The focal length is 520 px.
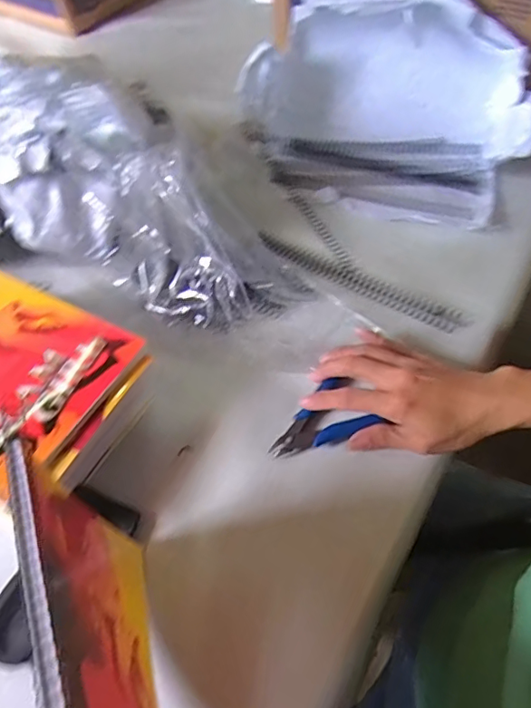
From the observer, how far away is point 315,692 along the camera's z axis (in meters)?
0.333

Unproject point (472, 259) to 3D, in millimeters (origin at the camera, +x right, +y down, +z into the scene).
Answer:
(204, -92, 507)

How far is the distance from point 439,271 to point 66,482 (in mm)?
379

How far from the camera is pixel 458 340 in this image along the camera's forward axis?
0.454 metres

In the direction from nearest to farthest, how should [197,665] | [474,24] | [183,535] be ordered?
[197,665]
[183,535]
[474,24]

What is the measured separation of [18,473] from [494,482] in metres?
0.497

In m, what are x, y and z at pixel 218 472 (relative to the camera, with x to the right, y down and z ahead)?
(-0.037, 0.094, 0.412)

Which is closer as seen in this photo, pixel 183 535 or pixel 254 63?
pixel 183 535

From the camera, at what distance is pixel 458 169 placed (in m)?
0.569

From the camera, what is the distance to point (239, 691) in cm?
32.8

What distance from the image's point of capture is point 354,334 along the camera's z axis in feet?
1.466

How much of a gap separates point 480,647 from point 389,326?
0.261 metres

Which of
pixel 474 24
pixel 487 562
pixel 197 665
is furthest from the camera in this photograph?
pixel 474 24

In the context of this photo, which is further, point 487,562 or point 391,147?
point 391,147

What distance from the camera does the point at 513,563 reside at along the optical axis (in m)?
0.405

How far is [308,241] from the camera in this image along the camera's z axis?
0.537 meters

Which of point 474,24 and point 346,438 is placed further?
point 474,24

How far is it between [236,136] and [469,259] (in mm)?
284

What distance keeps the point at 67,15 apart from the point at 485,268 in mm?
733

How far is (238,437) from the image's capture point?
0.427 metres

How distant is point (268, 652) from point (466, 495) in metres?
0.305

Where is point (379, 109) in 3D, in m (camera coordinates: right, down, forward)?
(0.134, -0.288, 0.615)

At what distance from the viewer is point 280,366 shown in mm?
458
